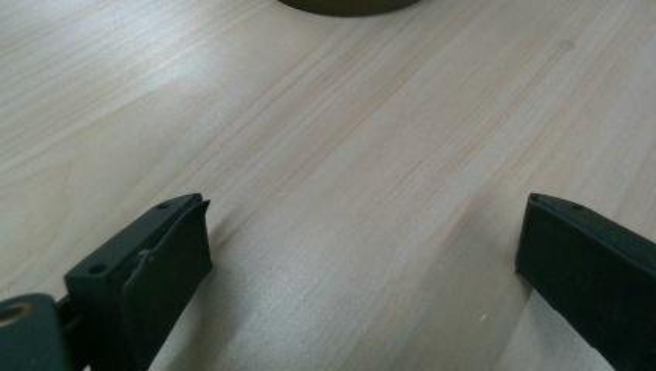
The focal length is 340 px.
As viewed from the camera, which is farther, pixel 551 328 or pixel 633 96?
pixel 633 96

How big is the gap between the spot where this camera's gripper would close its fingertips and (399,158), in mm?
21

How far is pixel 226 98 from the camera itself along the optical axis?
0.126 metres

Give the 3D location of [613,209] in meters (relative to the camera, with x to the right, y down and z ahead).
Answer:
(0.089, 0.008, 0.103)

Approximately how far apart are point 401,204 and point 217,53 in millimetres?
97

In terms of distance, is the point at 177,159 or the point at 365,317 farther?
the point at 177,159

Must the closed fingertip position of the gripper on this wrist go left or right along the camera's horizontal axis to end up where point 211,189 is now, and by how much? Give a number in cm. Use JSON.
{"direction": "left", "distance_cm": 4.8}

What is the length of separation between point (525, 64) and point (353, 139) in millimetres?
80

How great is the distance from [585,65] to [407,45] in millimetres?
71

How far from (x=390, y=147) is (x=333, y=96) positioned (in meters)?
0.030

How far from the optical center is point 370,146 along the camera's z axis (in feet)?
0.378

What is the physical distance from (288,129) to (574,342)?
0.342ft

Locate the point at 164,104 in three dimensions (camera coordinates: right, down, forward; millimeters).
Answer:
(-61, -30, 125)

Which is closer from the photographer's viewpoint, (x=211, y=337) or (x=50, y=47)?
(x=211, y=337)

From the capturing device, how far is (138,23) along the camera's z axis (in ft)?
0.480

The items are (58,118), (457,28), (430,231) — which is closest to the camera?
(430,231)

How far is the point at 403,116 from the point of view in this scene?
12.1cm

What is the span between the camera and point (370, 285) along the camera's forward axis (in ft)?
0.305

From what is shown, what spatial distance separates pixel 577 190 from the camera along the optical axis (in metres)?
0.106

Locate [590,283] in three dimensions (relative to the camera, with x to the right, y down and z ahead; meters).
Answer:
(0.052, 0.020, 0.066)

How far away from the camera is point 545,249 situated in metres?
0.076

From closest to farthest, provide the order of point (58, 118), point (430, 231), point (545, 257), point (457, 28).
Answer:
1. point (545, 257)
2. point (430, 231)
3. point (58, 118)
4. point (457, 28)

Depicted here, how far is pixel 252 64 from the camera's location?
0.134 metres

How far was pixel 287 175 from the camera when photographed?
111 mm

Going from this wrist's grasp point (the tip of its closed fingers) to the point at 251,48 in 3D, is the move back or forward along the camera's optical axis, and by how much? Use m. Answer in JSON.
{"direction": "forward", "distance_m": 0.026}

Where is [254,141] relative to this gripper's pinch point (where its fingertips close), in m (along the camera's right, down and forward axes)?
(-0.036, -0.022, 0.005)

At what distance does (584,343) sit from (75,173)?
0.159 metres
